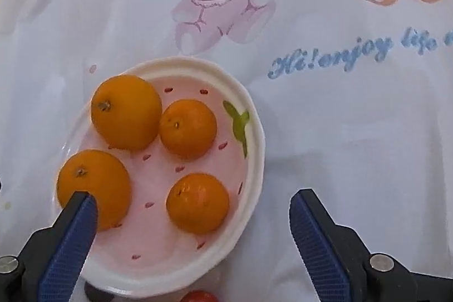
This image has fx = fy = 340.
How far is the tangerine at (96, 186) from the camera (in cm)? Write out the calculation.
Actual size ≈ 6.2 cm
Edges: (63, 165), (129, 208)
Size in pixels = √((129 - 63)² + (208 - 165)²) = 79 px
Depth = focal length · actual size / size in pixels = 340 · 6.2 / 79 = 26.7 cm
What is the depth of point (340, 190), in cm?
19.6
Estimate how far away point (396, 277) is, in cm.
6.6
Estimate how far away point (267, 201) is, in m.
0.22
